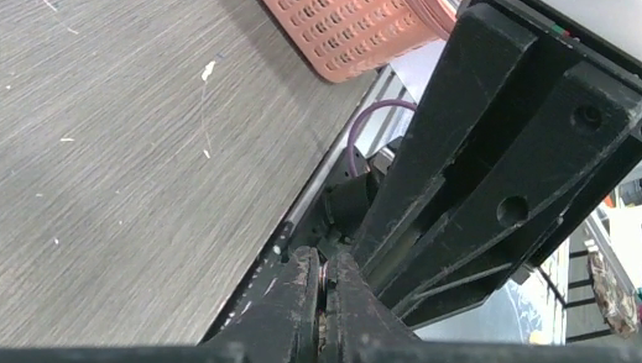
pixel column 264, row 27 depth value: 60.6 cm
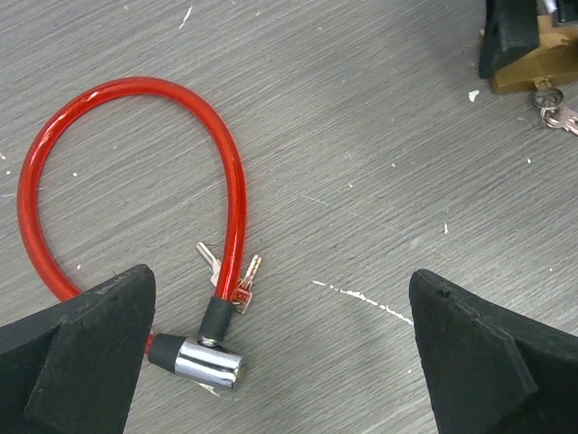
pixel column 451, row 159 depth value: 30.4 cm
